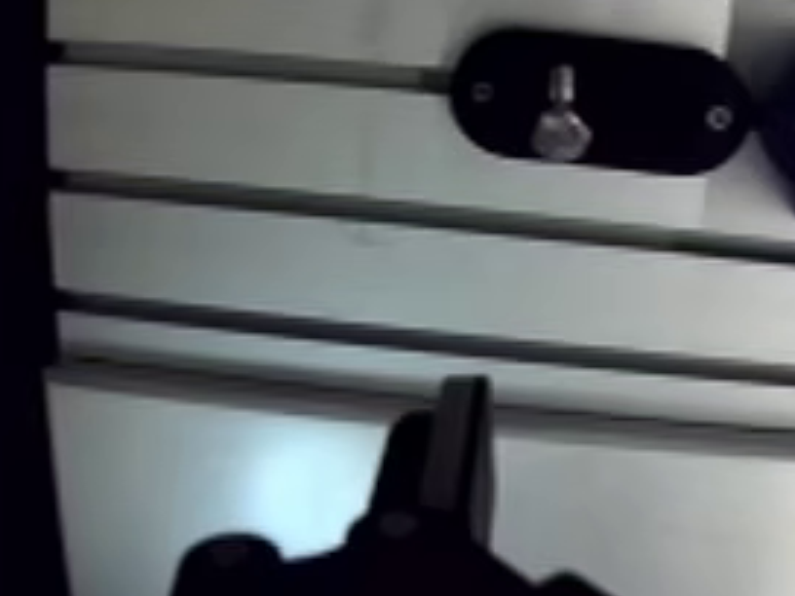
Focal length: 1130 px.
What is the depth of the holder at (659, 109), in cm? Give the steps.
Actual size ≈ 4.5 cm
Opposite edges: (584, 165), (598, 34)
Apparent size = √((598 - 584)² + (165 - 34)²) = 132 px
Depth = focal length × actual size / apparent size = 1130 × 4.5 / 132 = 38.5 cm
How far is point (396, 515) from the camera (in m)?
0.125
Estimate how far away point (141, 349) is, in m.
0.424
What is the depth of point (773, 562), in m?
0.454
